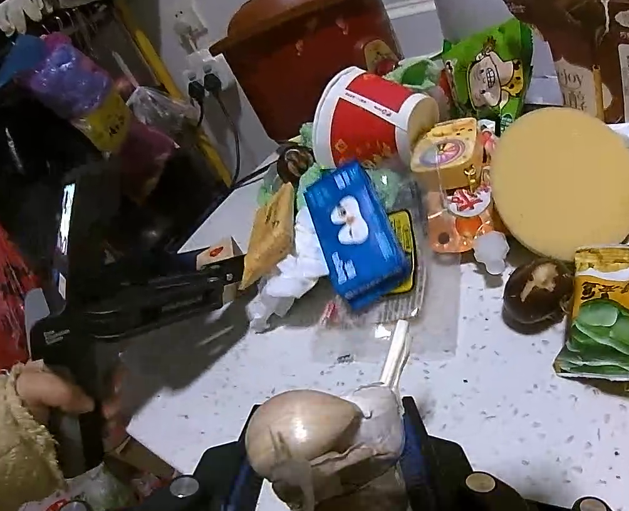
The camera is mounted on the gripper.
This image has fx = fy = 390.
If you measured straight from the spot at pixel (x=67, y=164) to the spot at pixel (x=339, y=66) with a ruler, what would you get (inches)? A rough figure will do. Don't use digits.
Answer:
Eighteen inches.
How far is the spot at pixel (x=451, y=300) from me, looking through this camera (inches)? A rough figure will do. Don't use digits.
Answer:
Eight inches.
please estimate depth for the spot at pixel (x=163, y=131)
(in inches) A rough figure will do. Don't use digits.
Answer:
Twenty-nine inches.
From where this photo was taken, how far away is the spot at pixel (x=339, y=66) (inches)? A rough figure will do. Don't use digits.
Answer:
Fifteen inches.
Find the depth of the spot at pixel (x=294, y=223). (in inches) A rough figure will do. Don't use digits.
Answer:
Ten inches.
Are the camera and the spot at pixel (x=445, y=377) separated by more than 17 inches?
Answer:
Nope.
